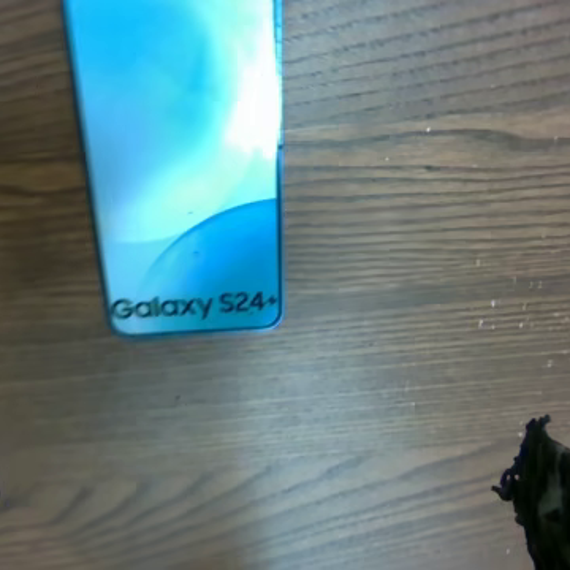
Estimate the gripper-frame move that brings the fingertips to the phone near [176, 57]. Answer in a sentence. It's 22 mm left, 65 mm up and 128 mm forward in the gripper's frame.
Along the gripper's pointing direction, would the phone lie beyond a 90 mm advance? Yep
